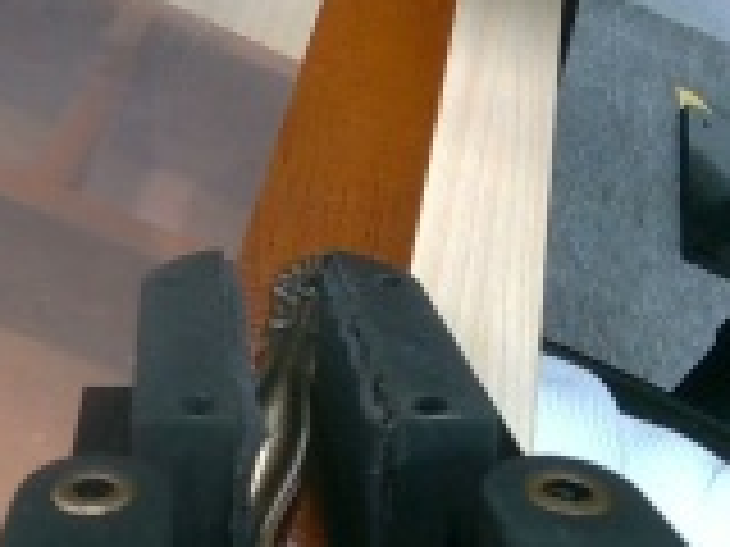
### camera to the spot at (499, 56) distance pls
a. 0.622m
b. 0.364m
b

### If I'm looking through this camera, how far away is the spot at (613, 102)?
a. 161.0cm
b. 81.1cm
a

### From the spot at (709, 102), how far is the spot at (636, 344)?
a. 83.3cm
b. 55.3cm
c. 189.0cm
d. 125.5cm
b

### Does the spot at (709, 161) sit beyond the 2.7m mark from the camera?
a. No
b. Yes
a

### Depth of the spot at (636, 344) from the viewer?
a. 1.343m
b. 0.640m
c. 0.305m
a

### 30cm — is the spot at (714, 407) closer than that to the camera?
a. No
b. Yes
a

